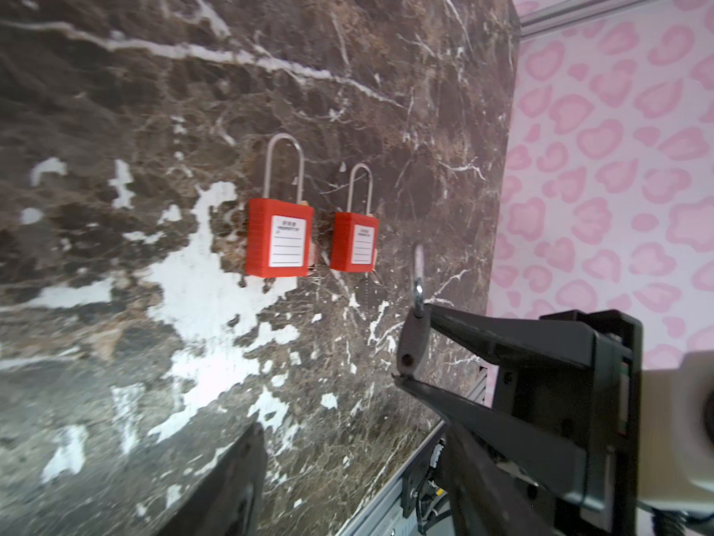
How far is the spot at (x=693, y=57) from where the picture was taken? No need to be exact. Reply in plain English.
About 52 centimeters from the camera.
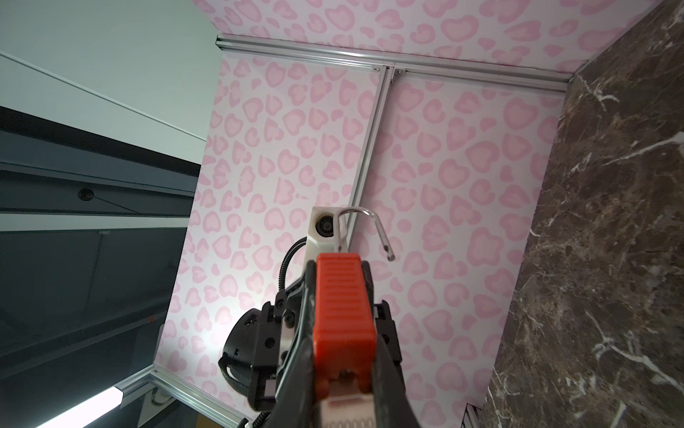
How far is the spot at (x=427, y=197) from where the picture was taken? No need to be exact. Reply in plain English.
About 62 centimeters from the camera.
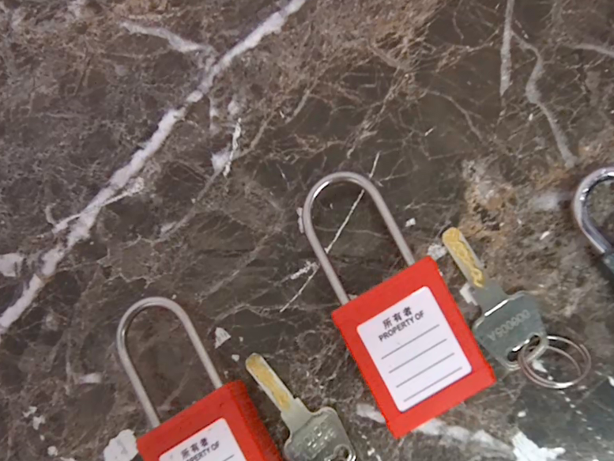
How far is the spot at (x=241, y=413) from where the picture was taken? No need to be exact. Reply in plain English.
About 18 centimeters from the camera.
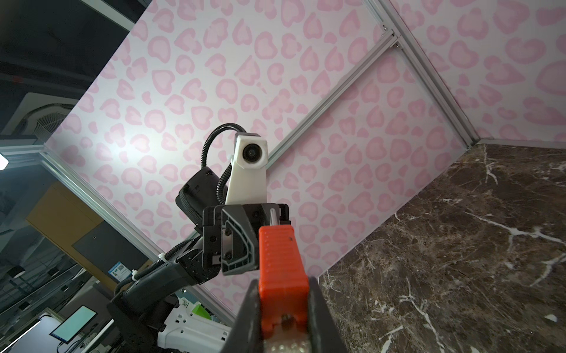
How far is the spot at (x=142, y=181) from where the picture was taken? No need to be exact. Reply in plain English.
About 68 centimeters from the camera.
